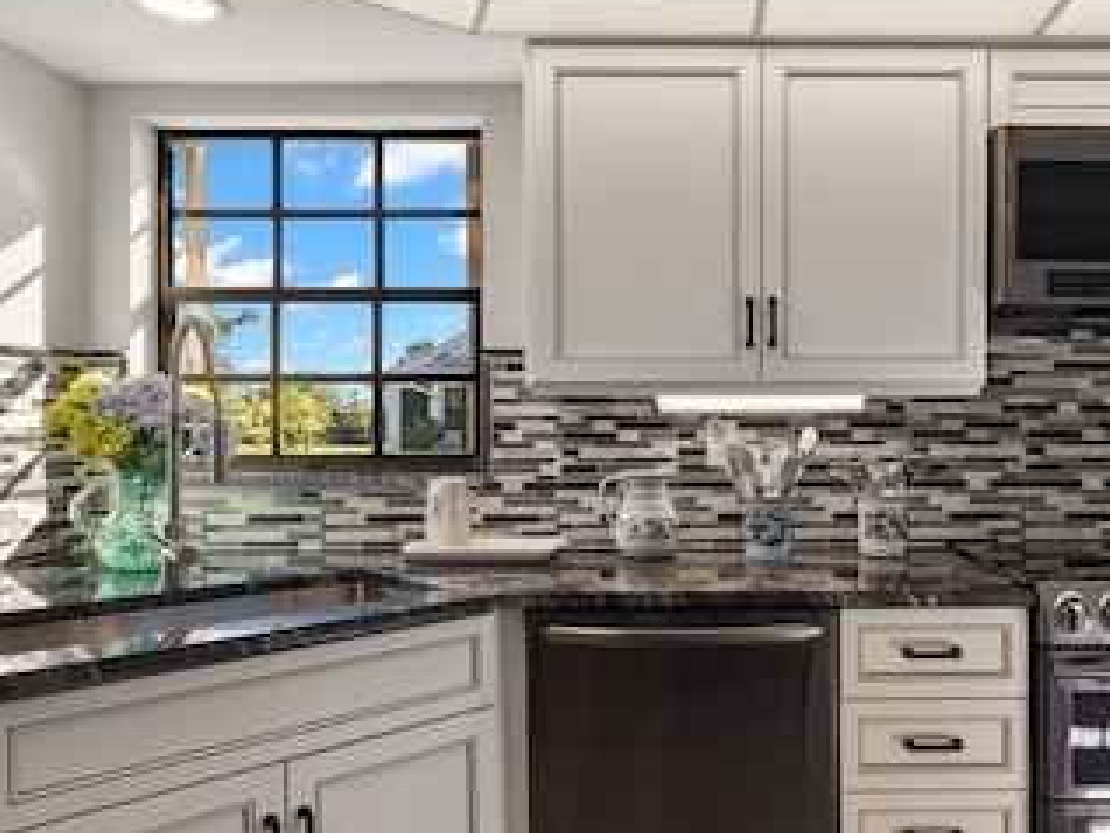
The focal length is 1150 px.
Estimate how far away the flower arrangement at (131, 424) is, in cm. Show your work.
Edge pixels: (44, 408), (221, 420)
Actual size ≈ 37.3 cm
Size in the image = √((221 - 44)² + (420 - 408)²) = 177 px
Depth = focal length × actual size / size in the image = 1150 × 37.3 / 177 = 242.3 cm
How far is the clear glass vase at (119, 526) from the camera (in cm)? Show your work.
Edge pixels: (119, 466), (119, 574)
Actual size ≈ 23.0 cm
Size in the image = 574 - 466 = 108 px
Depth = focal length × actual size / size in the image = 1150 × 23.0 / 108 = 244.9 cm
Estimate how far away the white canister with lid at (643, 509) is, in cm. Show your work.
Edge pixels: (639, 469), (639, 561)
Actual size ≈ 21.9 cm
Size in the image = 561 - 469 = 92 px
Depth = focal length × actual size / size in the image = 1150 × 21.9 / 92 = 273.8 cm
